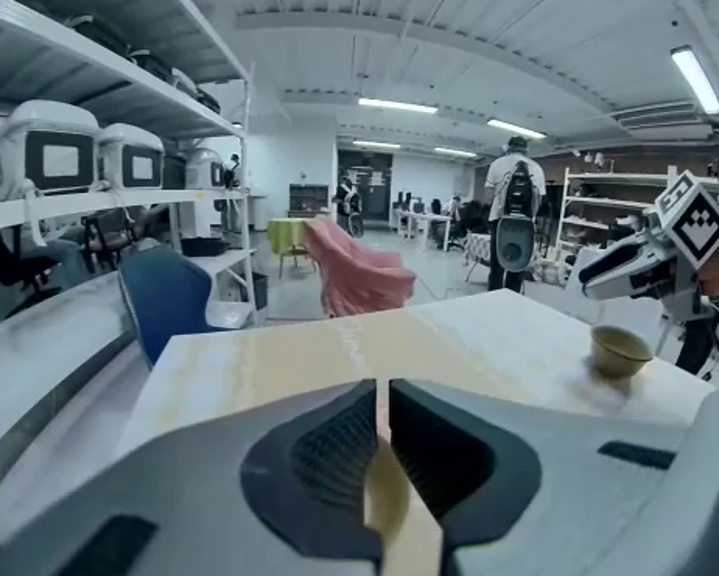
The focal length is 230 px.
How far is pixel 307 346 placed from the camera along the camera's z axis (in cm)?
37.4

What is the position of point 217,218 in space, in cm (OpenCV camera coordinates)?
(-304.5, -140.8, 452.4)

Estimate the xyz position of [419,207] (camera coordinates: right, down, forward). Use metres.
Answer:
(1.286, -1.737, 4.789)

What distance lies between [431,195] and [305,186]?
2791 mm

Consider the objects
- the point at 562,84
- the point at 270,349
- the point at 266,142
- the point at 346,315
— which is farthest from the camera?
the point at 266,142

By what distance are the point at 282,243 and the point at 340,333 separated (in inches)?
103.84

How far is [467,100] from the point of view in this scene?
9.894ft

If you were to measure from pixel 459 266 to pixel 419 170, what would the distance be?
255.0 cm

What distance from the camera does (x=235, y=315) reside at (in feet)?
5.44

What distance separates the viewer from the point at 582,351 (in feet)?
1.04

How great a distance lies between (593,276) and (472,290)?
8.779ft

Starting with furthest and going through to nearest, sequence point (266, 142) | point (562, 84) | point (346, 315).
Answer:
point (266, 142), point (562, 84), point (346, 315)

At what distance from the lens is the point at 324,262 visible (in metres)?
1.39

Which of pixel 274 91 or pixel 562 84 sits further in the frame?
pixel 274 91

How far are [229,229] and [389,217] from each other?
3480mm

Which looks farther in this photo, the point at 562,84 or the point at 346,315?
the point at 562,84

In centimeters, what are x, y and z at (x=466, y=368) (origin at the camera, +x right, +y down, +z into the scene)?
(15.4, 12.0, 31.8)

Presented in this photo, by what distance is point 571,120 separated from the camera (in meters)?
2.58

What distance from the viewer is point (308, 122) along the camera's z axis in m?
4.02

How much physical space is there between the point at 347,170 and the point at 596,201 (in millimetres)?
4884

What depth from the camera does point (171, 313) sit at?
2.582ft

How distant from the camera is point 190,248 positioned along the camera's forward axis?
139.4cm

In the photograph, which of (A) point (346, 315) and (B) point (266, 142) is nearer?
(A) point (346, 315)
